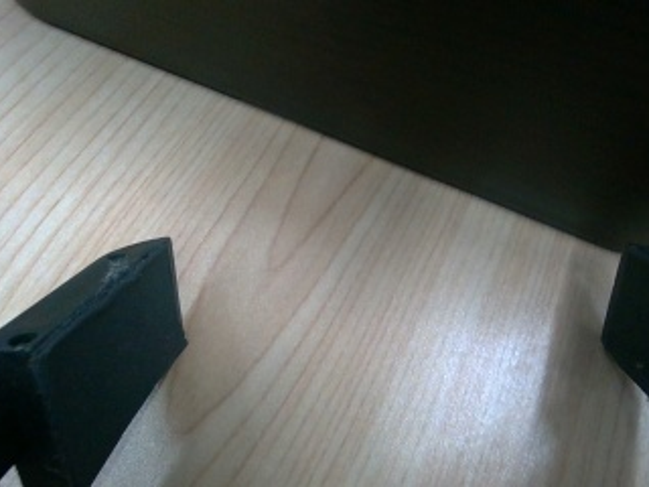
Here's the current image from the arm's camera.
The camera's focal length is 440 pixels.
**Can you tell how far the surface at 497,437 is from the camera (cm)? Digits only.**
8.5

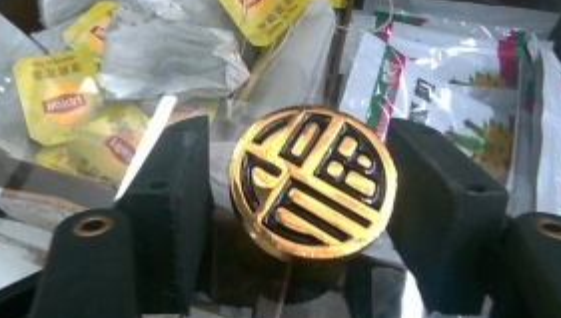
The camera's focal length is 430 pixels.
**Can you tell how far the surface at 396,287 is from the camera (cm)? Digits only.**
11.7

